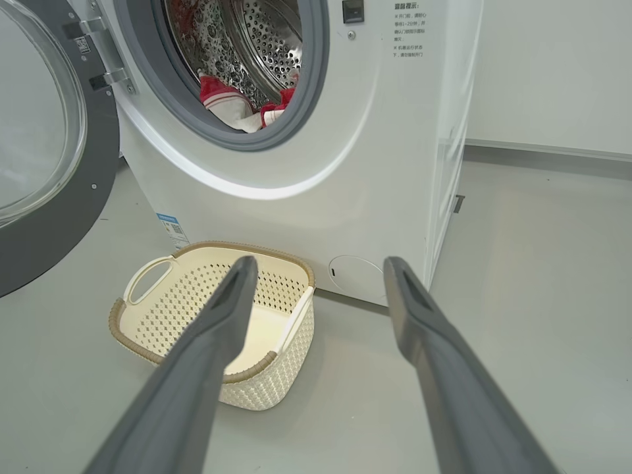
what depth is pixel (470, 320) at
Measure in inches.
Approximately 23.0 inches
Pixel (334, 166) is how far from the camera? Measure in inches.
Approximately 18.0 inches
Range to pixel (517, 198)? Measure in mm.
Approximately 867 millimeters
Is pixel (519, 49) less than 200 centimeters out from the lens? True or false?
True
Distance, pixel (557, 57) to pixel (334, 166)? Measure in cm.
Approximately 68.1 centimeters
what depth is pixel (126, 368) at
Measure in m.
Approximately 0.586 meters
